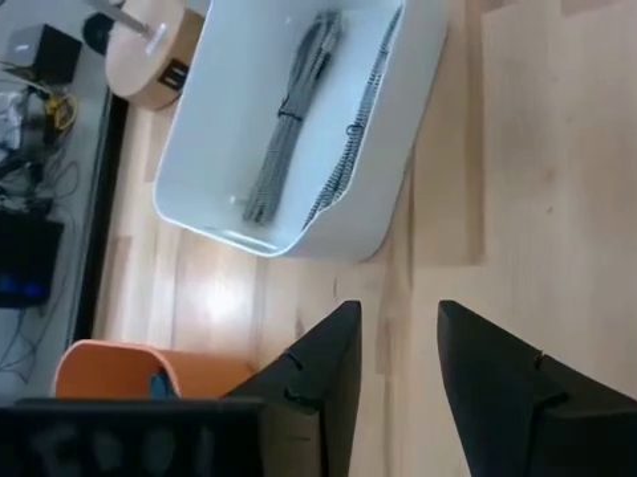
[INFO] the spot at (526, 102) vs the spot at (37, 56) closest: the spot at (526, 102)
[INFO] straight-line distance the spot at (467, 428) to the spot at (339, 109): 26 centimeters
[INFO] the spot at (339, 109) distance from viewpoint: 30 centimeters
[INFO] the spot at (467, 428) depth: 8 centimeters
